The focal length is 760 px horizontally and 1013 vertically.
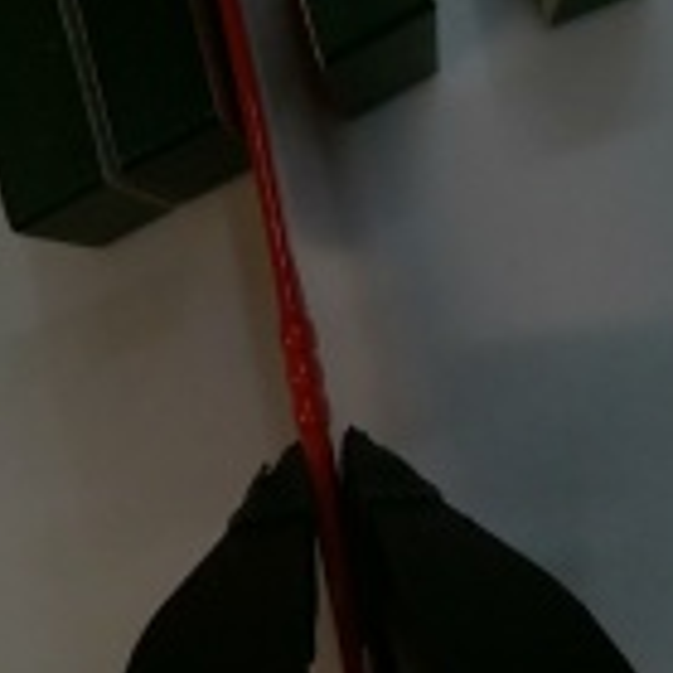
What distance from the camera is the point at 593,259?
0.162 m

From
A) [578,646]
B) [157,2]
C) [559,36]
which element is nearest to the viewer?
[578,646]

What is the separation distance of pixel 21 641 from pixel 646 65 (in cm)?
17.1

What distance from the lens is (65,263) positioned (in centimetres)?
17.3

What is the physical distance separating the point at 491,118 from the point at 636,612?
86mm

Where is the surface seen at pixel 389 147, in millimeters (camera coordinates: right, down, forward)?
(11, -30, 165)

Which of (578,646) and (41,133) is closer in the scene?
(578,646)

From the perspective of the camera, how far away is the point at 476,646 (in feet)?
0.265

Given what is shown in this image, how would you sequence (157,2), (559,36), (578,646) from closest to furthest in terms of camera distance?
(578,646) < (157,2) < (559,36)

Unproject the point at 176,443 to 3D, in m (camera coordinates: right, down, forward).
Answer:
(-0.037, 0.018, 0.171)

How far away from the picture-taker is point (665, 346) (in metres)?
0.161

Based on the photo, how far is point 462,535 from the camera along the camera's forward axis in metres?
0.103

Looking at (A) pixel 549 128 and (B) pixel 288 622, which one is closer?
(B) pixel 288 622

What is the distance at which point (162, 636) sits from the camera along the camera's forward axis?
0.082 meters

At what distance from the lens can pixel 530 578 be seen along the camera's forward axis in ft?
0.303

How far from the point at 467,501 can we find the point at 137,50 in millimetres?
96

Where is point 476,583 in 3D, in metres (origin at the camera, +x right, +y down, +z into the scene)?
(0.017, 0.023, 0.092)

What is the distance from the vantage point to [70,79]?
128 millimetres

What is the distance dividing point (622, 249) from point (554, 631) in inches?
3.74

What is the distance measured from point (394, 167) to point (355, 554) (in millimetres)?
72

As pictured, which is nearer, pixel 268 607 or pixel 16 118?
pixel 268 607

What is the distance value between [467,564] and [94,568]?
0.360 feet

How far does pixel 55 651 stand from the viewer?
0.177 m
